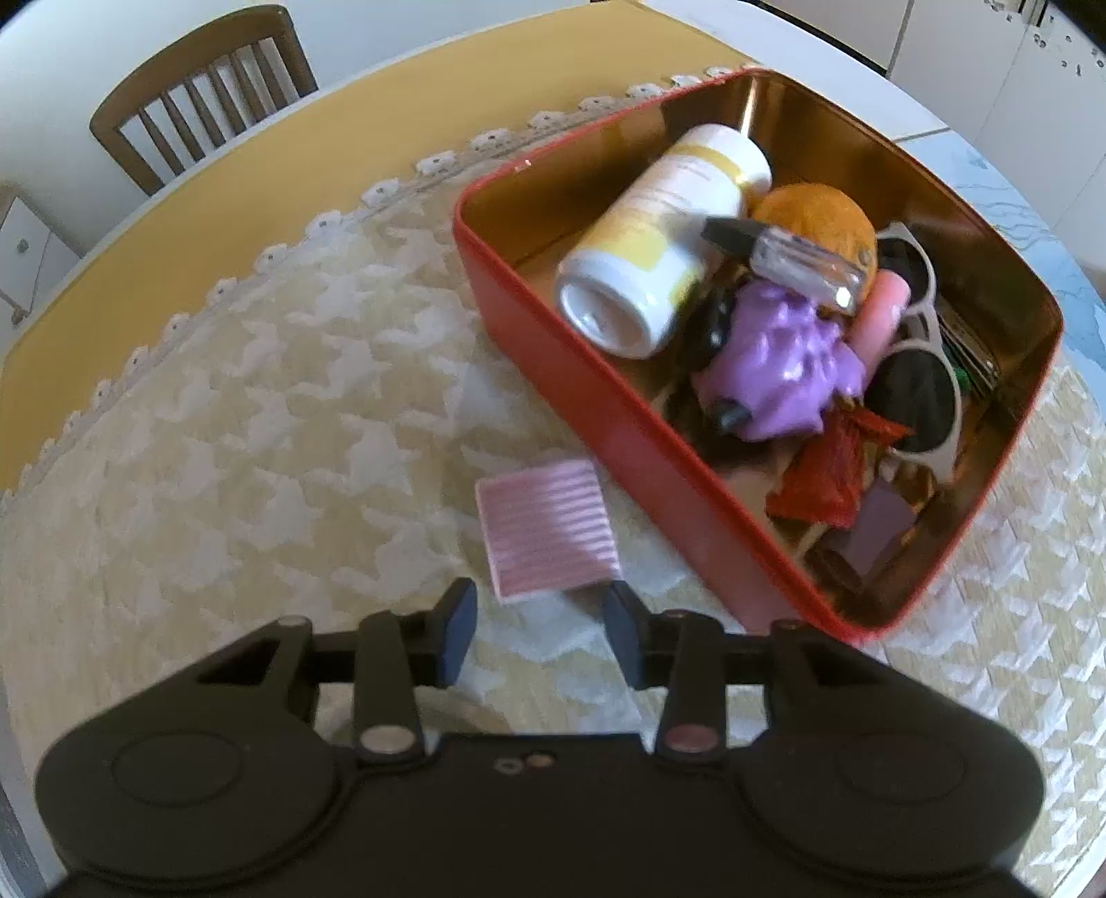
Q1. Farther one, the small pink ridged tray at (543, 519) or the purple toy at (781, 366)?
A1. The small pink ridged tray.

